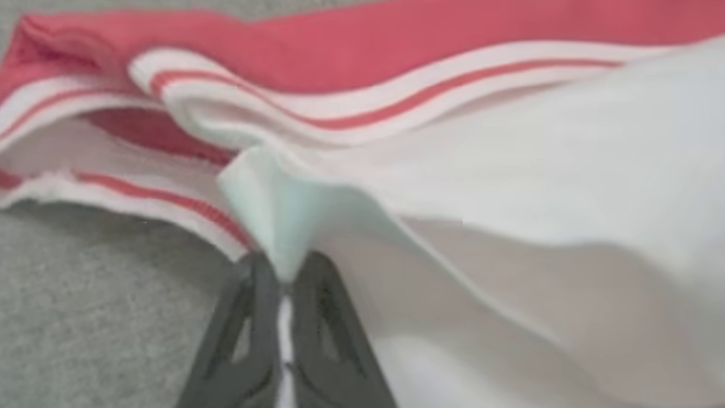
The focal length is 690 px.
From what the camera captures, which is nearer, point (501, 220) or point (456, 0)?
point (501, 220)

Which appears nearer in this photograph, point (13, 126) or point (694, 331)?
point (694, 331)

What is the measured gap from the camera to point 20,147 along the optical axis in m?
0.122

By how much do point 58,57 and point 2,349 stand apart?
2.19 inches

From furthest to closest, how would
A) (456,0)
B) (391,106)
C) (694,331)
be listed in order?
(456,0)
(391,106)
(694,331)

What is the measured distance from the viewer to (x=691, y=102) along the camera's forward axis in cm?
11.0

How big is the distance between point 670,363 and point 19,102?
0.115m

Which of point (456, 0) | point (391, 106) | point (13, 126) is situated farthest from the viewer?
point (456, 0)

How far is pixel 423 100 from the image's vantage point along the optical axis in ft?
0.473

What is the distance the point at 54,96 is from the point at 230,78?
33 mm

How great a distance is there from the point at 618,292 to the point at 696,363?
0.59 inches

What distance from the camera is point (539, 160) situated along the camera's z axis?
0.105 m

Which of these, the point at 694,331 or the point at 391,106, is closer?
the point at 694,331

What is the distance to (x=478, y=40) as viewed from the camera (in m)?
0.160

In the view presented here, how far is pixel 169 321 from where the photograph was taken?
0.364ft

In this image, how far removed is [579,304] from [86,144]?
89mm

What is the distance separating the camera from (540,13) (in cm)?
16.9

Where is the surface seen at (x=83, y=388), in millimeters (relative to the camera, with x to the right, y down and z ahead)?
(-42, 28, 100)

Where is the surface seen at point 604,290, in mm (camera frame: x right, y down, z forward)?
(32, 12, 97)

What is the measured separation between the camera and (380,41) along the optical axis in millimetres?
155

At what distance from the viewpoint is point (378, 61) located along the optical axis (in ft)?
0.495

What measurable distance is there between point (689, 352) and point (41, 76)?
0.115 m

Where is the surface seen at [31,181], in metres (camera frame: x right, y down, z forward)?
(-0.061, -0.004, 0.121)
